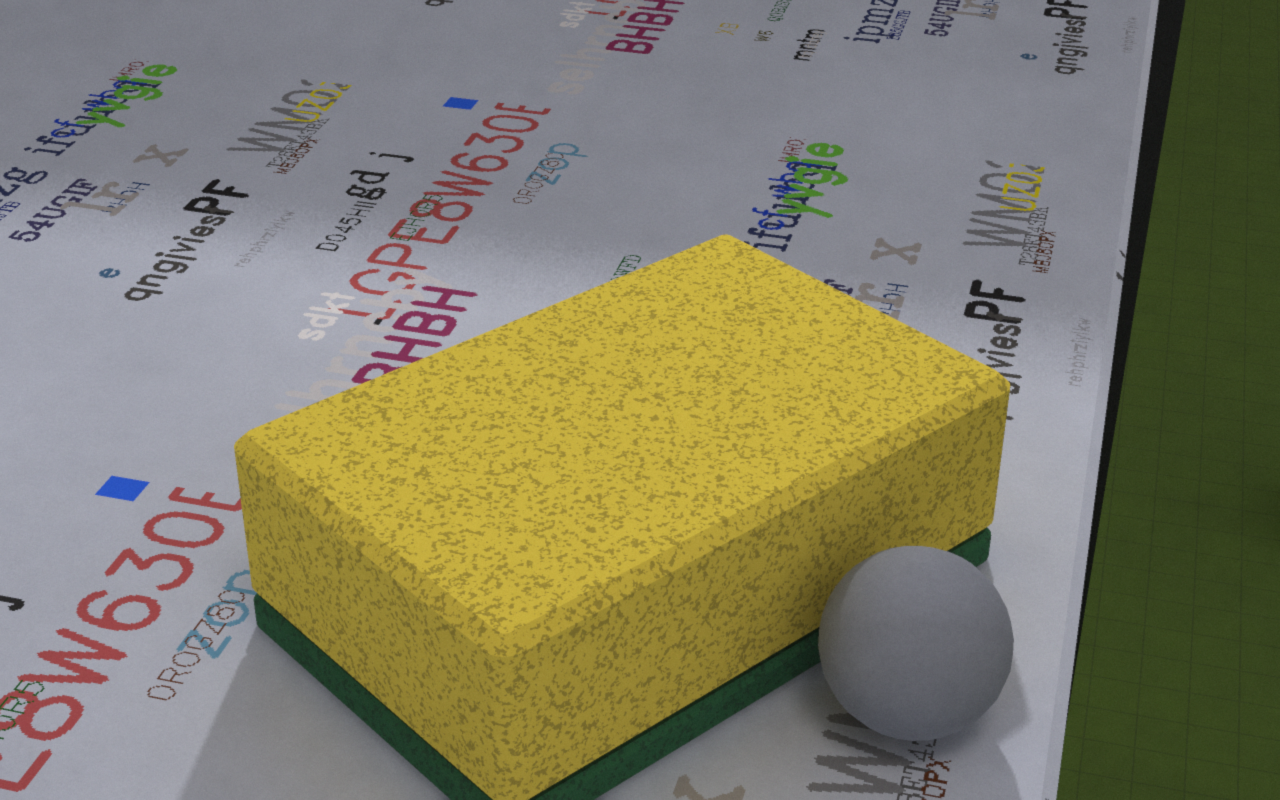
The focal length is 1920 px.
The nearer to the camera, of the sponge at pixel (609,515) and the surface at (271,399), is the sponge at pixel (609,515).
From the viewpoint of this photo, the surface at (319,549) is 25.9 centimeters away.
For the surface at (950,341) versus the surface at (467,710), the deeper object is the surface at (950,341).
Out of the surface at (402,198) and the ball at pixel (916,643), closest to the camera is the ball at pixel (916,643).
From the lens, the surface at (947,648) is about 25.2 centimeters away.
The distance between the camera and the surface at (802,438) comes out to 26.9 centimeters.
